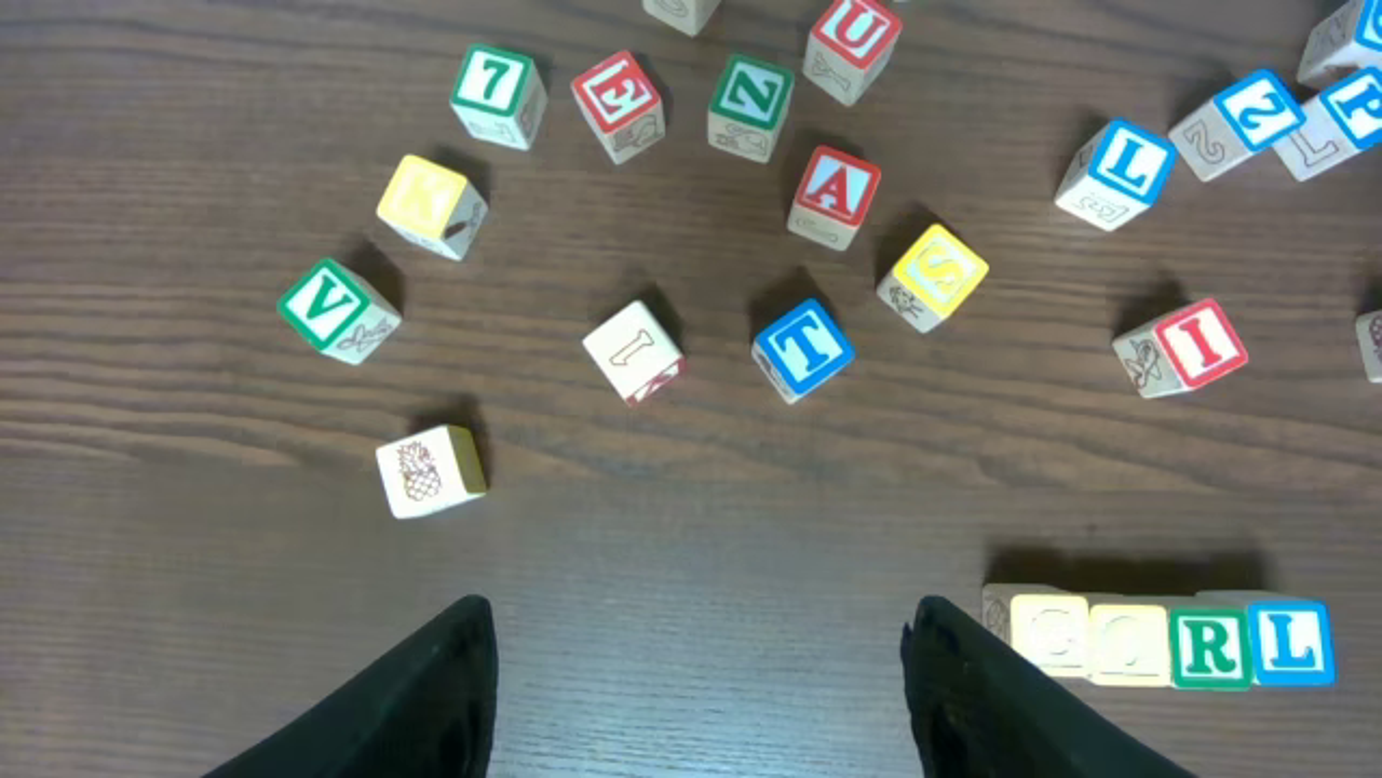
1. Planning a pinch grasp: is the yellow block seen at (942, 269) narrower than the 10 mm finger gap?
no
2. Distance of the red-edged block seen at (1197, 336) from the lens? Use mm.
283 mm
3. I'm curious how wide the red-edged block seen at (1197, 336) is. Use mm.
29 mm
4. Where along the depth axis is the yellow block seen at (942, 269), counting from the camera? Use mm.
288 mm
